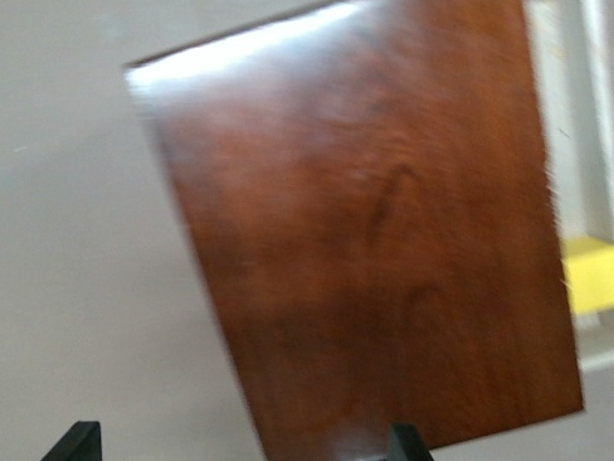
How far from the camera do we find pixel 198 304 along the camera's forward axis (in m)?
0.57

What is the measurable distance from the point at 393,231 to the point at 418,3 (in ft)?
0.49

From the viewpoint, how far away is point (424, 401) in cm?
38.2

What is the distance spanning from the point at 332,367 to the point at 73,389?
39.8 cm

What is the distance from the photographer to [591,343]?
445 mm

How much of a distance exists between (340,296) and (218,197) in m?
0.11

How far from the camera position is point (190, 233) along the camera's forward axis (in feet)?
1.13

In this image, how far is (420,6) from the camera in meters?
0.32

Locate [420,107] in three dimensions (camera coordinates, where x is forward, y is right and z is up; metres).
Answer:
(0.332, 0.075, 0.081)

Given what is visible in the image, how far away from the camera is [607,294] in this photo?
41.6 centimetres

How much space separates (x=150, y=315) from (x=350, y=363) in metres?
0.30

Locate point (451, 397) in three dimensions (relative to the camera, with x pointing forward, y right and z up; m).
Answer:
(0.383, 0.112, -0.131)

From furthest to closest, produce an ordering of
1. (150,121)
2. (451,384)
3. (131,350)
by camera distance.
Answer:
(131,350) > (451,384) > (150,121)

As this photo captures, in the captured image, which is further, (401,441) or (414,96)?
(414,96)

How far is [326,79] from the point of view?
1.067ft

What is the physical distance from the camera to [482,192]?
1.136ft

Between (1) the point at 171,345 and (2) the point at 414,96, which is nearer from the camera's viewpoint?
(2) the point at 414,96

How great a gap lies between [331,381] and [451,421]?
10.2 cm

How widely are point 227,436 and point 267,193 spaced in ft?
1.35

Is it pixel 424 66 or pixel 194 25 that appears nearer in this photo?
pixel 424 66

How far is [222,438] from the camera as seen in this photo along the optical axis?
0.62 m

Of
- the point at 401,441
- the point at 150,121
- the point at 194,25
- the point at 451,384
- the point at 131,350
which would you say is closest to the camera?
the point at 401,441

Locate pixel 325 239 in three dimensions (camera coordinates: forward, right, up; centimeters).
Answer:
(34.9, 1.3, -0.7)
